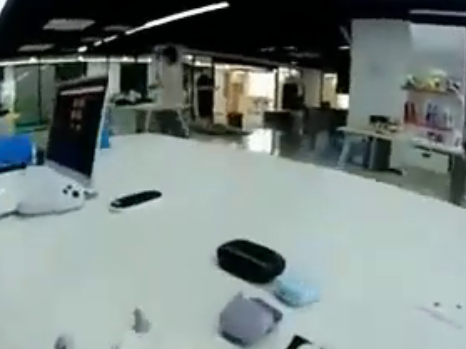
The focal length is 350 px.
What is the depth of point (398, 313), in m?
0.349
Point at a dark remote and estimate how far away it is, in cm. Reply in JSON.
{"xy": [132, 197], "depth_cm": 67.4}
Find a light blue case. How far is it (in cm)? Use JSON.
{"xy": [296, 289], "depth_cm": 37.2}
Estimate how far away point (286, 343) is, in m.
0.311
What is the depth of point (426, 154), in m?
2.313
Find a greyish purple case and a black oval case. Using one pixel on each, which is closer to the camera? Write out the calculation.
Greyish purple case: at (246, 318), depth ≈ 31.2 cm
Black oval case: at (251, 259), depth ≈ 42.5 cm
Compare the depths: 31.2 < 42.5
Closer: greyish purple case
